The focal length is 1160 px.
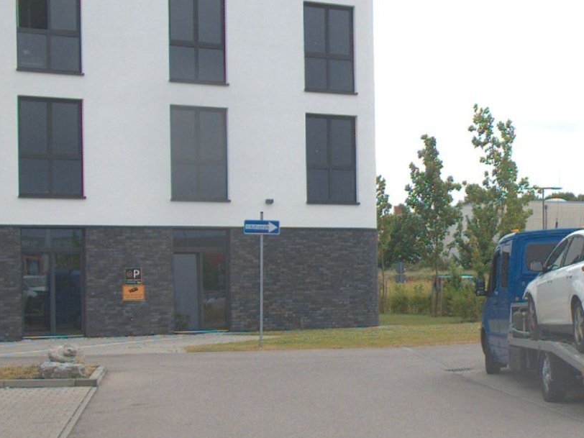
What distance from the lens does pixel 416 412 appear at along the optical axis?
13.9m

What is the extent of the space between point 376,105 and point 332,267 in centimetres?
505

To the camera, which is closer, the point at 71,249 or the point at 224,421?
the point at 224,421

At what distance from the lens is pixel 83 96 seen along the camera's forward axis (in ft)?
106

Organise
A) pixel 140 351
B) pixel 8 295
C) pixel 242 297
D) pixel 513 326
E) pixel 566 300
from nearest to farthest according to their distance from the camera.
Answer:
1. pixel 566 300
2. pixel 513 326
3. pixel 140 351
4. pixel 8 295
5. pixel 242 297

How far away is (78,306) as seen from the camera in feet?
106

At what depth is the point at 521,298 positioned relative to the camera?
17.5 meters

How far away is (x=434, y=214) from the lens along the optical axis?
145 feet

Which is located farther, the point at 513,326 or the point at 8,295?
the point at 8,295

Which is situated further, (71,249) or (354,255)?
(354,255)

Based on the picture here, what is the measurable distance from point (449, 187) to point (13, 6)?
15067mm

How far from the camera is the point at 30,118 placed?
105 feet

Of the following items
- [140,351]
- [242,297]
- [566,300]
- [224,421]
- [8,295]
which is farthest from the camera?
[242,297]

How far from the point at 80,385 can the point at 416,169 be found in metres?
29.0

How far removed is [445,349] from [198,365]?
596 cm

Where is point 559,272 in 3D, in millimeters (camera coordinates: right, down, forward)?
(3476, 660, 14845)

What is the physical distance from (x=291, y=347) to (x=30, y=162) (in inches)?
386

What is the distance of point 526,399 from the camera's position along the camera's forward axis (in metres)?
15.4

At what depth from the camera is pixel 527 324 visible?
55.9 feet

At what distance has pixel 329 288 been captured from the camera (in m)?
34.7

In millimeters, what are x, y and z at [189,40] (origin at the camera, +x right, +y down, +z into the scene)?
(-2898, -4844, 33999)

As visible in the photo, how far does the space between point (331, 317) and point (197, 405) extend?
790 inches

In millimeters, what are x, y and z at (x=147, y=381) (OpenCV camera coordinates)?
(-2288, 2473, 18768)
